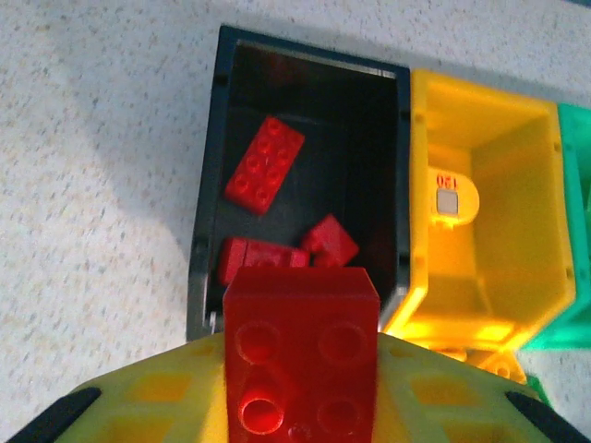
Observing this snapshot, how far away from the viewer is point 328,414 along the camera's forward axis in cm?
7.5

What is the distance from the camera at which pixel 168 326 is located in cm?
23.9

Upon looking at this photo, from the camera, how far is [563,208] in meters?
0.243

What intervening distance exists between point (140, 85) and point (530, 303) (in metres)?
0.320

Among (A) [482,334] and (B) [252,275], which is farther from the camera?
(A) [482,334]

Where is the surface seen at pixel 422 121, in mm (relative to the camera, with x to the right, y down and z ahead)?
(79, -62, 222)

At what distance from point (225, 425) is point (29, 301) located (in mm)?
212

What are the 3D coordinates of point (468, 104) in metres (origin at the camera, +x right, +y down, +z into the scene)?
(0.121, -0.081, 0.249)

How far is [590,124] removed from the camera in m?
0.268

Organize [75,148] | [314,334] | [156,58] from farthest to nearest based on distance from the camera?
1. [156,58]
2. [75,148]
3. [314,334]

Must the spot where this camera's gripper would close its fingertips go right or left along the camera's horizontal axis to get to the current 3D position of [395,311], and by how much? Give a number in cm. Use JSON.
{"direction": "right", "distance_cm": 5.9}

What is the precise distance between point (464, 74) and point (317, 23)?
149 millimetres

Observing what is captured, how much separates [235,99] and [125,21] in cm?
10.2

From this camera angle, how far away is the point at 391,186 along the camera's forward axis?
0.217m

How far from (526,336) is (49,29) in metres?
0.402

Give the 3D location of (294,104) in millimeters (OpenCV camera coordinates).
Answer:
(-1, -85, 263)

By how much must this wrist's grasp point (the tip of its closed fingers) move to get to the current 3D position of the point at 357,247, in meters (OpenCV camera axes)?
(0.041, -0.016, 0.153)

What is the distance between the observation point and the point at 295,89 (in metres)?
0.243

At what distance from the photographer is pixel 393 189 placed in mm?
213

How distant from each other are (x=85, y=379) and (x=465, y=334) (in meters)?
0.254

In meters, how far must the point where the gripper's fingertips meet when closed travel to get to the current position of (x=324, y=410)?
0.019

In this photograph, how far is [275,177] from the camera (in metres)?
0.247

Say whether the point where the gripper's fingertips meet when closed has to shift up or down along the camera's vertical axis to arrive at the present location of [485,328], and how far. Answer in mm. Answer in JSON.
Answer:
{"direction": "down", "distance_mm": 41}

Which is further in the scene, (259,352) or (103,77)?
(103,77)

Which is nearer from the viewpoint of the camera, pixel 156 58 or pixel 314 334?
pixel 314 334

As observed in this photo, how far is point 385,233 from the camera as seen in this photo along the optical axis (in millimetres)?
217

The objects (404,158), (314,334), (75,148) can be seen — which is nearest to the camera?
(314,334)
